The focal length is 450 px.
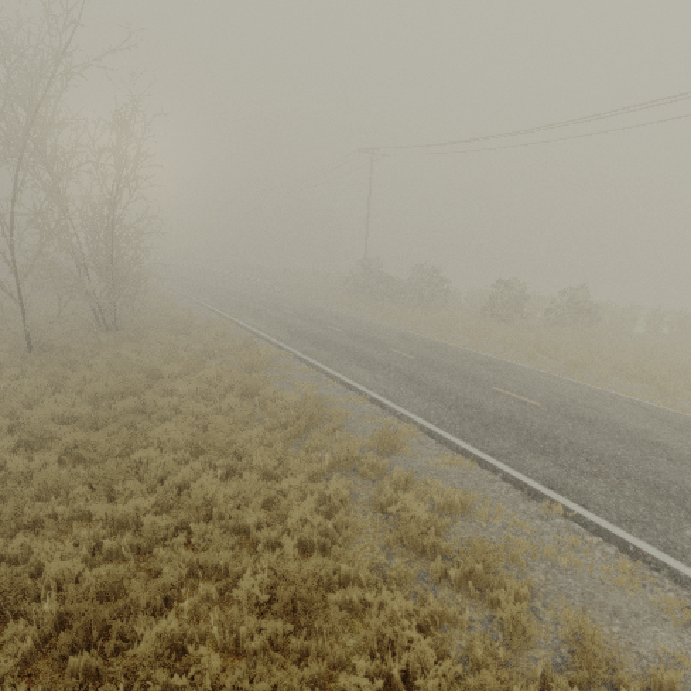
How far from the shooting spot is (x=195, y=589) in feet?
20.9

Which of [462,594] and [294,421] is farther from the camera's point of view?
[294,421]

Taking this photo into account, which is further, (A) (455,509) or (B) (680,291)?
(B) (680,291)

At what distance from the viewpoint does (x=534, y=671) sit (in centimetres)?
471

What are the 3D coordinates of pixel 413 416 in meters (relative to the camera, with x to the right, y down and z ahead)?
(1.83, 1.90, 11.99)

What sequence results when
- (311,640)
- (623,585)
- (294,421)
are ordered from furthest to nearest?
(294,421) → (623,585) → (311,640)

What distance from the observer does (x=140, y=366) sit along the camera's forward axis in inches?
636

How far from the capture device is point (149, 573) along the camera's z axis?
21.9ft

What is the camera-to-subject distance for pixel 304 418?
10768 millimetres

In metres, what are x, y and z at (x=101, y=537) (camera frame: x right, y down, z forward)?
(-3.78, 2.99, 7.14)

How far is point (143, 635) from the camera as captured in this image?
212 inches

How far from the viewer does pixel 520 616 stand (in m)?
5.28

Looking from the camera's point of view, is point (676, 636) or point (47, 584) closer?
point (676, 636)

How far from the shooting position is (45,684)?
4675mm

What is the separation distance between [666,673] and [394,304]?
99.4 ft

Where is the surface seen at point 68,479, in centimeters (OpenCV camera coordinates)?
(-507, 248, 849)

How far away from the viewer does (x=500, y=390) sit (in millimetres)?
13868

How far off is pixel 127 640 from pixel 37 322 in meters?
20.7

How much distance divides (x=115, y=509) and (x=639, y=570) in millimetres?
8236

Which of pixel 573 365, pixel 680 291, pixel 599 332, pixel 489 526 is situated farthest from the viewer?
pixel 680 291

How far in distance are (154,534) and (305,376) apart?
9096 millimetres

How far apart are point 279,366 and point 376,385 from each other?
409 centimetres
